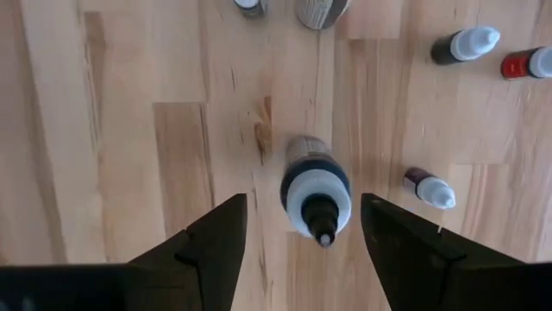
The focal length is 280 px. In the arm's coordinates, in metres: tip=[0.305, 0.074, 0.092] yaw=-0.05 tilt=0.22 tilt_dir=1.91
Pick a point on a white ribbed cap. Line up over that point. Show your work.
White ribbed cap: pixel (474, 42)
Going straight down, the gripper lands at: (307, 203)
Offset right in the image ≈ 0.092 m
Offset up in the image ≈ 0.075 m
Image right, in the arm's axes = (cos(yaw), sin(yaw)) = (cos(-0.05), sin(-0.05)) = (0.999, -0.050)
Image up, in the arm's axes = (-sin(yaw), cos(yaw)) = (0.050, 0.999)
Move = offset right × image right + offset up × image up = 0.092 × (0.999, -0.050) + 0.075 × (0.050, 0.999) = (0.096, 0.070) m
New position = tip + move = (0.305, 0.074) + (0.096, 0.070) = (0.401, 0.144) m
Length of the move = √(0.096² + 0.070²) = 0.119 m
Lined up before the move (within 0.02 m)? 0.119 ≥ 0.02, so no
